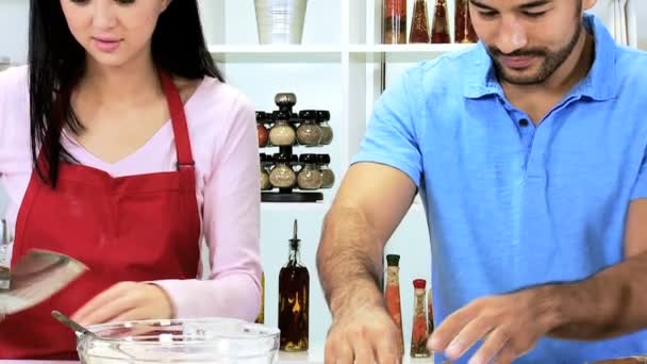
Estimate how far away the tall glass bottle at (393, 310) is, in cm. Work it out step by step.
Opposite edges: (396, 254), (401, 352)
Physical size ~ 27.0 cm
Size in the image = sqrt((401 - 396)**2 + (352 - 254)**2) = 98 px
Focal length ~ 1120 px
Depth = focal length * physical size / size in the image = 1120 * 27.0 / 98 = 308.6 cm
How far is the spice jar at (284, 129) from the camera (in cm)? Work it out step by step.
Opposite edges: (280, 111), (280, 146)
Physical size ~ 9.7 cm
Size in the image = 146 - 111 = 35 px
Depth = focal length * physical size / size in the image = 1120 * 9.7 / 35 = 310.4 cm
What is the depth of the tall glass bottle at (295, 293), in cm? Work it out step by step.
Opposite edges: (294, 220), (294, 351)
Physical size ~ 36.9 cm
Size in the image = 351 - 220 = 131 px
Depth = focal length * physical size / size in the image = 1120 * 36.9 / 131 = 315.5 cm
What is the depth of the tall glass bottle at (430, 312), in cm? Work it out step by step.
Opposite edges: (429, 289), (430, 335)
Physical size ~ 12.9 cm
Size in the image = sqrt((430 - 429)**2 + (335 - 289)**2) = 46 px
Depth = focal length * physical size / size in the image = 1120 * 12.9 / 46 = 314.1 cm
